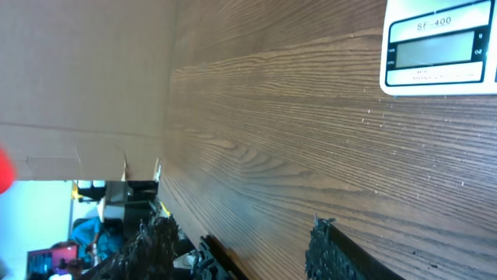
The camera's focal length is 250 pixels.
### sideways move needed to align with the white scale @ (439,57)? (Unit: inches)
It comes to 5.8 inches right.

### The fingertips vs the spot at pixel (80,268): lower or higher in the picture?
In the picture, the fingertips appear higher than the spot at pixel (80,268).

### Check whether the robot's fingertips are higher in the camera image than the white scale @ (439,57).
No.

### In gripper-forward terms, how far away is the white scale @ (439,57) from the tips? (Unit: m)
0.132 metres in the pointing direction.

